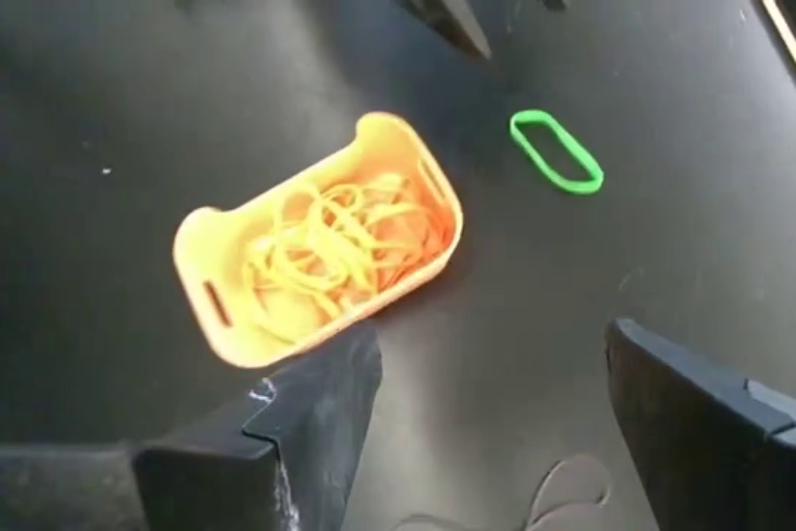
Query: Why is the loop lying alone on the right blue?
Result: It isn't blue; that loop is bright green.
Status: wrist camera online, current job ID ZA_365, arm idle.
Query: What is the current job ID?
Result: ZA_365
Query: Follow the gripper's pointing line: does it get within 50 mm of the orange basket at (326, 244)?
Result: no
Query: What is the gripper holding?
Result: The gripper isn't holding anything; its jaws are open and empty.
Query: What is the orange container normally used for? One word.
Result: Storage
